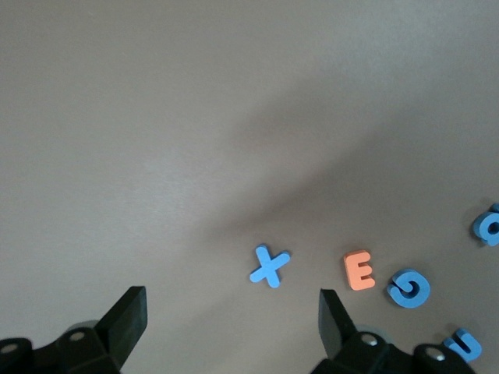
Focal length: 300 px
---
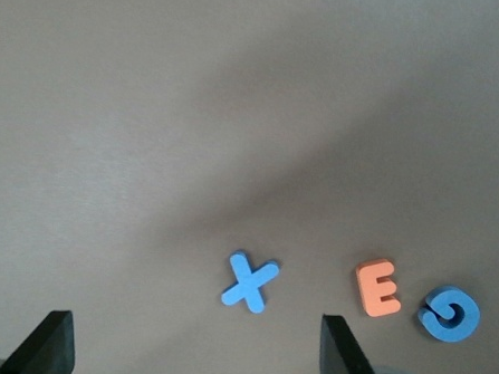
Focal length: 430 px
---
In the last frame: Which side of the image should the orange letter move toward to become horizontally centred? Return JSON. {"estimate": "left"}
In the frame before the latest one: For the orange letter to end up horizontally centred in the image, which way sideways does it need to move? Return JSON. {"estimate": "left"}
